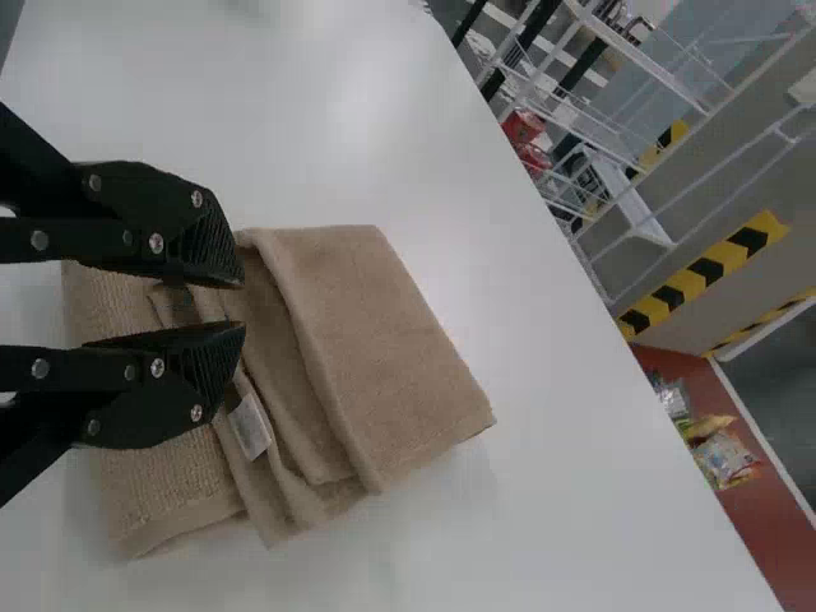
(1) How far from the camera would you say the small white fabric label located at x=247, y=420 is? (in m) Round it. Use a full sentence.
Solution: The z-distance from the camera to the small white fabric label located at x=247, y=420 is 0.25 meters.
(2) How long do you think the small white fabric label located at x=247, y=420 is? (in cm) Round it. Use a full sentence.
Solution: The real-world length of the small white fabric label located at x=247, y=420 comes to approximately 3 centimeters.
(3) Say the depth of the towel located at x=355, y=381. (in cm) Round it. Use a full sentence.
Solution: Relative to the camera, the towel located at x=355, y=381 sits at a depth of 29 centimeters.
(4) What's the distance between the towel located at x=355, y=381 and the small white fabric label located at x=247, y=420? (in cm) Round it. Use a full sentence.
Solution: The towel located at x=355, y=381 and the small white fabric label located at x=247, y=420 are 6 centimeters apart.
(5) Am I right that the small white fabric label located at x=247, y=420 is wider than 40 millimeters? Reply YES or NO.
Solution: NO
